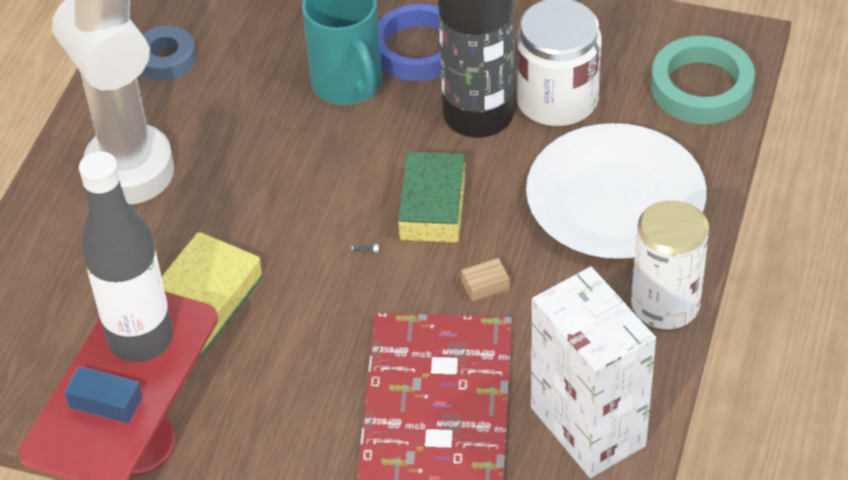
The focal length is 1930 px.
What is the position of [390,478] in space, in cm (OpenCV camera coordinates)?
(-3.0, 21.7, 175.2)

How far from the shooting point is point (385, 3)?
2.168m

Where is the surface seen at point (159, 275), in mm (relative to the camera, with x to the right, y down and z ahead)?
(-231, 31, 1683)

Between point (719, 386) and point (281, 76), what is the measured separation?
913 millimetres

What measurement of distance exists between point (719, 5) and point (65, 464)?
71.66 inches

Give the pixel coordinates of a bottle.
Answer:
[122,266]

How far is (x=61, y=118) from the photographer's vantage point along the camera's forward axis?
207.2 centimetres

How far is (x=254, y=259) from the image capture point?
1.894 metres

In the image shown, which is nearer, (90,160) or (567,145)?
(90,160)

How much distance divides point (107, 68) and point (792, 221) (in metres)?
1.358

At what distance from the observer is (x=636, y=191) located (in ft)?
6.462

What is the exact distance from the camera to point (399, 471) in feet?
5.764

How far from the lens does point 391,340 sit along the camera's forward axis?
1853 mm

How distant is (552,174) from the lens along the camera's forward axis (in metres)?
1.978

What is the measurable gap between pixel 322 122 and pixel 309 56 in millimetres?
71

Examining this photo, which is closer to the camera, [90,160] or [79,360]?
[90,160]

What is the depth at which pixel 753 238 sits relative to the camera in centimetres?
287.2

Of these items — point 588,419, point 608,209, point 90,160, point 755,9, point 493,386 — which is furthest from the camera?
point 755,9
